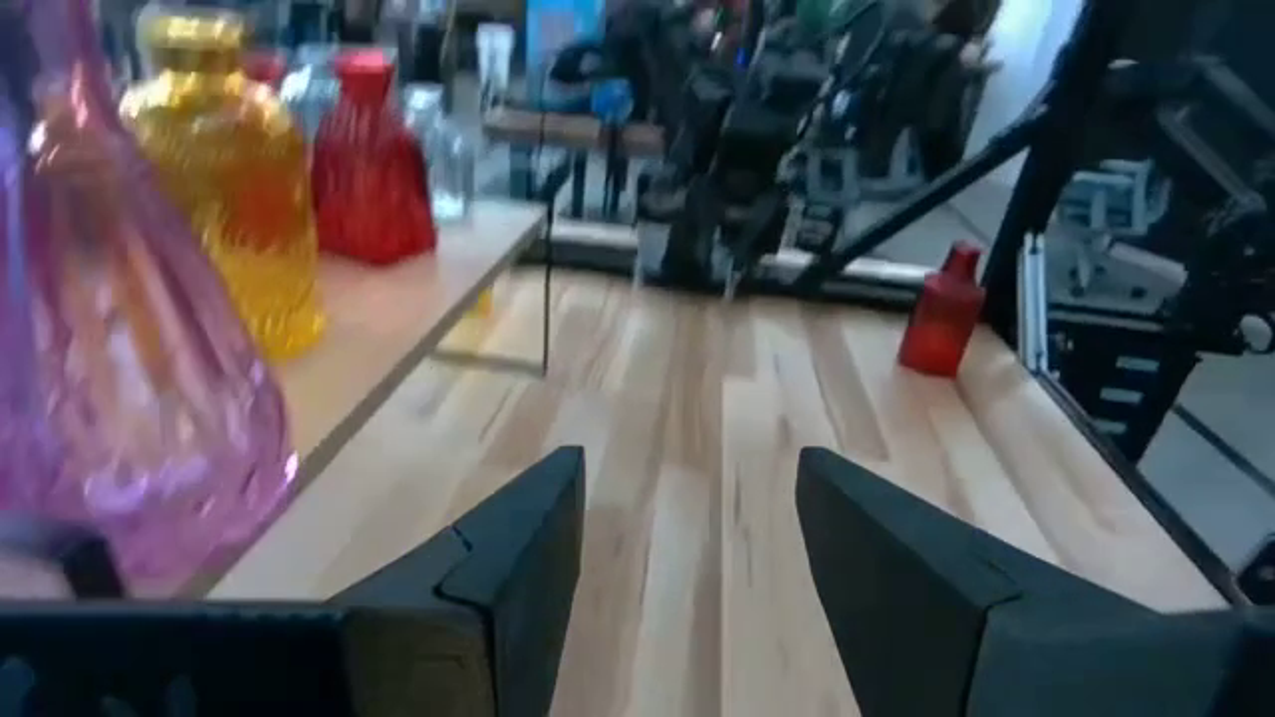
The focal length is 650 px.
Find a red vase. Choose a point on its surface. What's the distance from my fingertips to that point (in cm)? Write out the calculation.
Where the fingertips would meet: pixel (701, 476), depth ≈ 11.0 cm
Red vase: pixel (373, 216), depth ≈ 36.1 cm
Forward = object depth - fingertip depth = 36.1 - 11.0 = 25.1 cm
Right of the fingertips ≈ -16.1 cm
Down from the fingertips ≈ -10.2 cm
Straight-line distance = √(forward² + right² + down²) = √(25.1² + (-16.1)² + (-10.2)²) = 31.5 cm
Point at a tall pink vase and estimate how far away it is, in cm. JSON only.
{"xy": [148, 457], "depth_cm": 15.9}
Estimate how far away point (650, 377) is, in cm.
58.3
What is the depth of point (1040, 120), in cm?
64.7
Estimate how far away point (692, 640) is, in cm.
34.0
